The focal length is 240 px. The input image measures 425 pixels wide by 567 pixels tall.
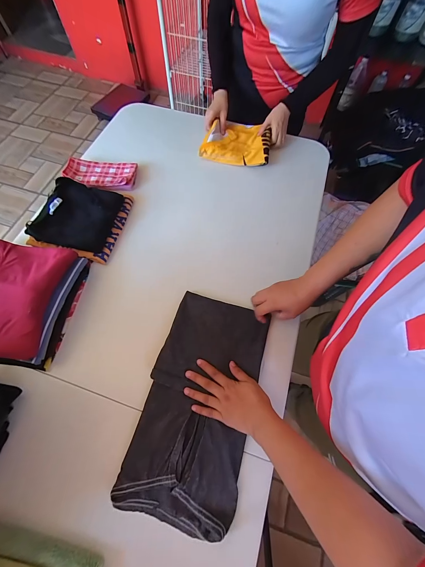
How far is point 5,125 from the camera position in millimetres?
1904

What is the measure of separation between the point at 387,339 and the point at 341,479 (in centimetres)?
18.7

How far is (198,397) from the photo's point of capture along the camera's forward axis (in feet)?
1.49

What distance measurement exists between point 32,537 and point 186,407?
29.5 centimetres

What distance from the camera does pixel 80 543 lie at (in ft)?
1.22

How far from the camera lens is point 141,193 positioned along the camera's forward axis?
2.181 ft

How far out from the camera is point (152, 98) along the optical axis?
1984mm

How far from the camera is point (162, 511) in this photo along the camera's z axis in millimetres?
393

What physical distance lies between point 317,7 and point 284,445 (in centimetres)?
90.5

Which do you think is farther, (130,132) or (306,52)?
(130,132)

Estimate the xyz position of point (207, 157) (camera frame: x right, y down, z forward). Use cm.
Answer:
(-1.5, -38.9, 72.9)

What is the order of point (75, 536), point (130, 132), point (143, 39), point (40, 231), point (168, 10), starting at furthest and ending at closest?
1. point (143, 39)
2. point (168, 10)
3. point (130, 132)
4. point (40, 231)
5. point (75, 536)

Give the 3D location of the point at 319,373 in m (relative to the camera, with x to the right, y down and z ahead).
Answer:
(0.164, 0.138, 0.361)

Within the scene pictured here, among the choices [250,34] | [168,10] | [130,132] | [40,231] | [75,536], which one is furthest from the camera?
[168,10]

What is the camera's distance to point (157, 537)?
1.244 ft

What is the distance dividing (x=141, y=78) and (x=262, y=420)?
273.6cm

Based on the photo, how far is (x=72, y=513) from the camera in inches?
15.42

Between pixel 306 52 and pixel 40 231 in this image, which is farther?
pixel 306 52

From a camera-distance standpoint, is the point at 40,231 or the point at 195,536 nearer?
the point at 195,536

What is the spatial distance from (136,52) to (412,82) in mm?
1955

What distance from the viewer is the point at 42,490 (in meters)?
0.40

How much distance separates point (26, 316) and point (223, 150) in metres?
0.67

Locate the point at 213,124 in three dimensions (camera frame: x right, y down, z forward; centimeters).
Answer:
(0.4, -49.8, 73.8)
